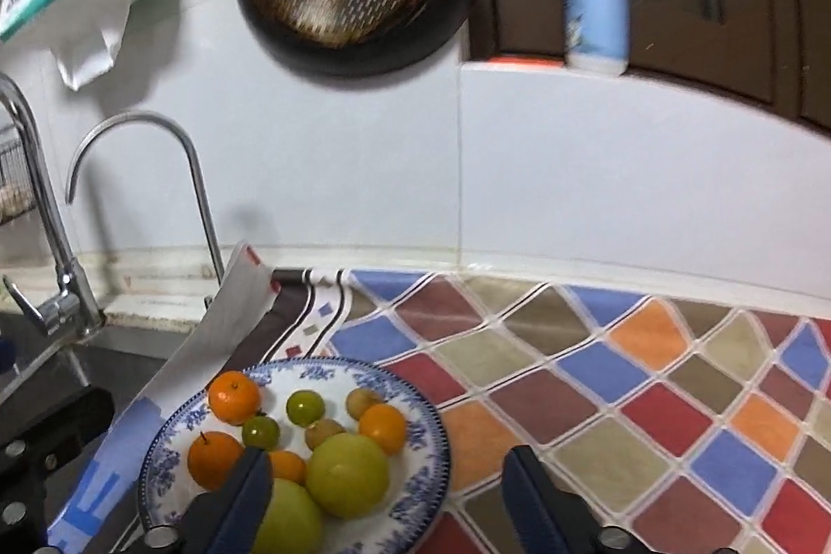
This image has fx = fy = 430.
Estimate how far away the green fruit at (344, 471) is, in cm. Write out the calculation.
Actual size ≈ 4.7 cm
Opposite edges: (319, 445), (377, 504)
Size in the image = √((377 − 319)² + (504 − 445)²) = 83 px
Distance = focal length × actual size ÷ size in the image = 430 × 4.7 ÷ 83 = 24.3 cm
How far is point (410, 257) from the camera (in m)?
0.441
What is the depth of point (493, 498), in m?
0.253
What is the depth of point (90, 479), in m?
0.285
